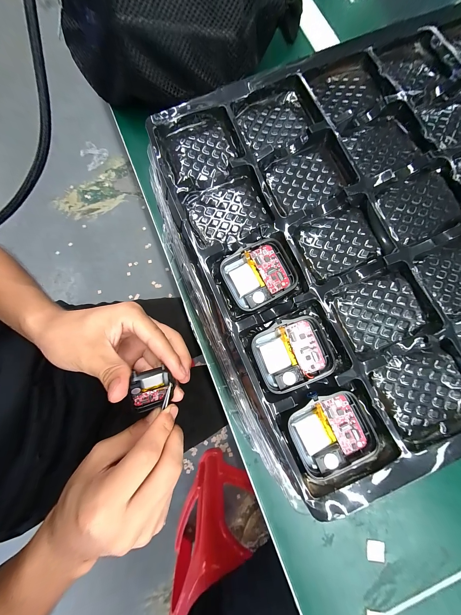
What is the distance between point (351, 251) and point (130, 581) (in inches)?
55.45

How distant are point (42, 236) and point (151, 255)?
1.632ft

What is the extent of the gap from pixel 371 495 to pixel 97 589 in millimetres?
1395

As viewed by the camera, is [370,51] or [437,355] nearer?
[437,355]

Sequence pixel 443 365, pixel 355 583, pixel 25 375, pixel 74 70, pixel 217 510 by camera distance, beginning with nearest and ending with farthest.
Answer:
pixel 443 365 < pixel 355 583 < pixel 25 375 < pixel 217 510 < pixel 74 70

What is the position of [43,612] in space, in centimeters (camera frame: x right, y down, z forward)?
(-17.3, 28.1, 19.1)

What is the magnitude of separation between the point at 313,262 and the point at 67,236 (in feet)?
4.01

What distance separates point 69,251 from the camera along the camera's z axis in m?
0.96

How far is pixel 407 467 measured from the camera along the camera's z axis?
107mm

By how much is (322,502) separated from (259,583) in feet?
1.33

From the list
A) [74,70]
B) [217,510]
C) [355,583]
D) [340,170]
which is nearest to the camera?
[340,170]

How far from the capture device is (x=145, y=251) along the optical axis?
993 mm

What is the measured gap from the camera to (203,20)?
0.712ft

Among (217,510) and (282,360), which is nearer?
(282,360)

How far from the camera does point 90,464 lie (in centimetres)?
17.3

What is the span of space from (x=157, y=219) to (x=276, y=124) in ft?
0.51

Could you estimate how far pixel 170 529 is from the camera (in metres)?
0.87

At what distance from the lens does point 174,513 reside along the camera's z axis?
2.845 feet

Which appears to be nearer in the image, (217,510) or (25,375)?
(25,375)

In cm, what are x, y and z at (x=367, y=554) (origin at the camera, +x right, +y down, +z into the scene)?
(12.4, 22.4, 18.8)

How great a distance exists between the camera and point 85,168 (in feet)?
3.35

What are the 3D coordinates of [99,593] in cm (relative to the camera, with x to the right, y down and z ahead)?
(-51.7, 113.2, 82.1)

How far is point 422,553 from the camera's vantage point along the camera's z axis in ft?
0.62
